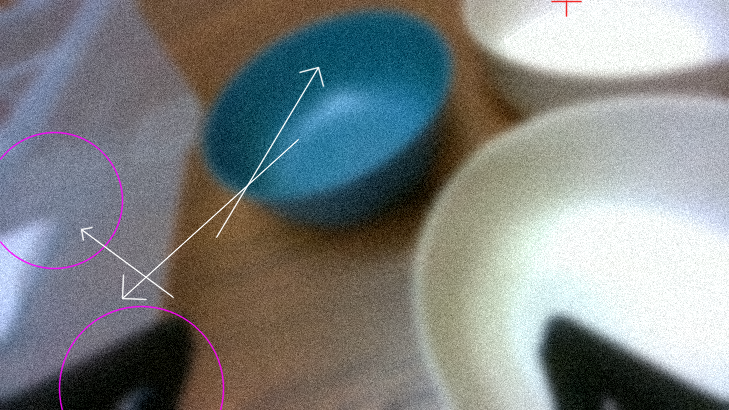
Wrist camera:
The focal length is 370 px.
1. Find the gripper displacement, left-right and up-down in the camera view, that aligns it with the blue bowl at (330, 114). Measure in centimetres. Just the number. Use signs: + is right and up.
(-2.7, +1.1)
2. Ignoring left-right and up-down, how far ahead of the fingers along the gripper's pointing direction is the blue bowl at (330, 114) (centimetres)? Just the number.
23.7
